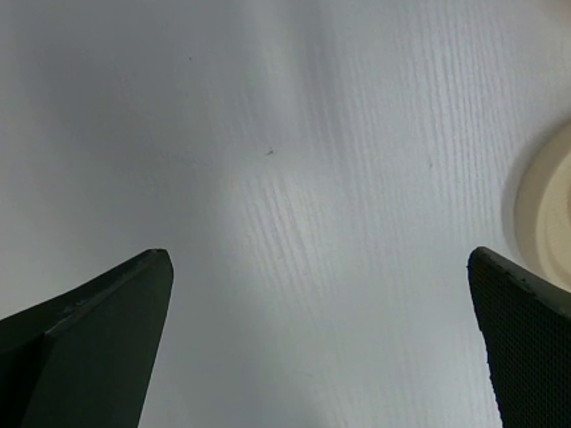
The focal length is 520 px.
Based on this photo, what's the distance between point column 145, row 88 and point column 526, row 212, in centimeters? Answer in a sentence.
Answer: Point column 145, row 88 and point column 526, row 212 are 21.2 cm apart.
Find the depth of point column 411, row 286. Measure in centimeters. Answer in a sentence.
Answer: The camera depth at point column 411, row 286 is 29.6 cm.
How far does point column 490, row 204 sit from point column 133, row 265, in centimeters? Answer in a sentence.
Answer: distance from point column 133, row 265 to point column 490, row 204 is roughly 21.9 cm
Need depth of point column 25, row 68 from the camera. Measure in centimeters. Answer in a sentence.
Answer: The distance from the camera to point column 25, row 68 is 23.3 cm.
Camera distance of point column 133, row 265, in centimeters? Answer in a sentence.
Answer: Measured from the camera, point column 133, row 265 is 13.0 cm away.
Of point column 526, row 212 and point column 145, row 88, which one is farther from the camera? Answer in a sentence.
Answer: Measured from the camera, the farther of point column 145, row 88 and point column 526, row 212 is point column 526, row 212.
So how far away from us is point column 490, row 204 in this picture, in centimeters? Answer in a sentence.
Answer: The camera is separated from point column 490, row 204 by 28.6 cm.
